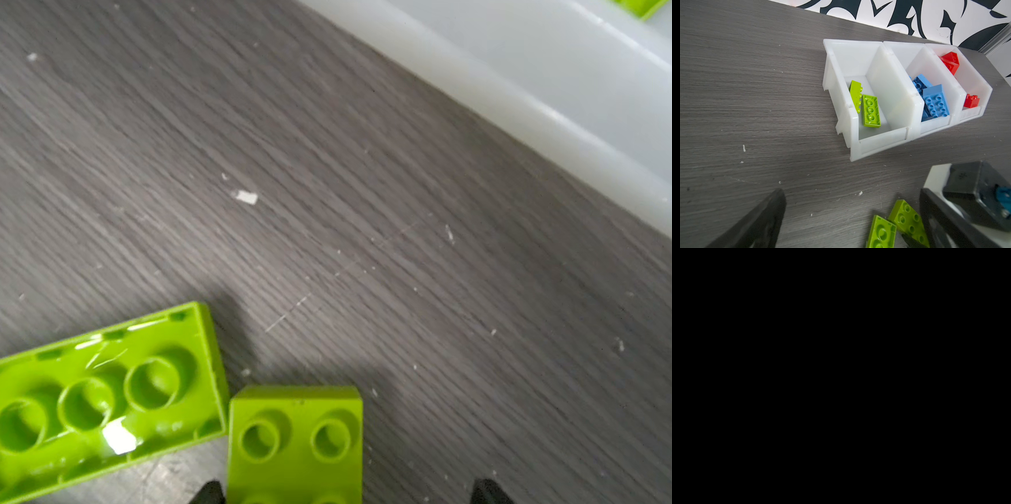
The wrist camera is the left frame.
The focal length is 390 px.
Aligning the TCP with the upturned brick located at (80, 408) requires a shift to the left.
